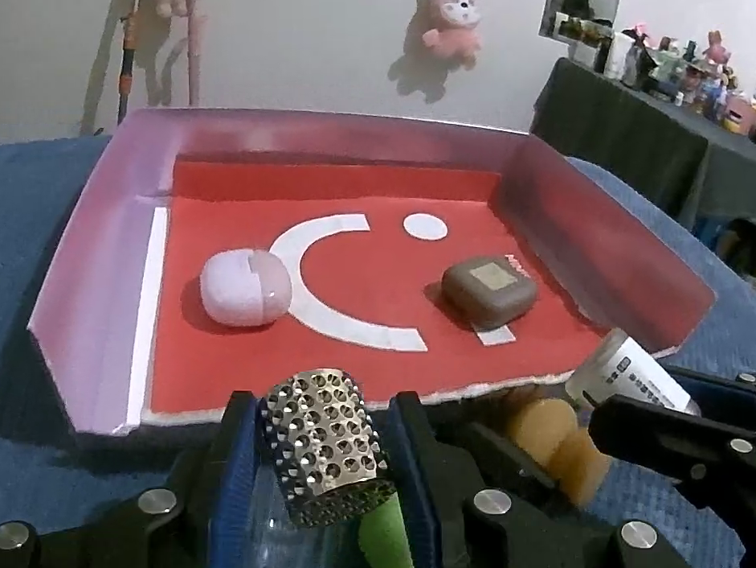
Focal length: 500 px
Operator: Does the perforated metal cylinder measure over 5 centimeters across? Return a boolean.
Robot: False
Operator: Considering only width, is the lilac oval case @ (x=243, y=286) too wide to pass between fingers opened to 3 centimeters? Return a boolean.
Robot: True
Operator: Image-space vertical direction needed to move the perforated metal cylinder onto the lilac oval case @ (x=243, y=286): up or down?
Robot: up
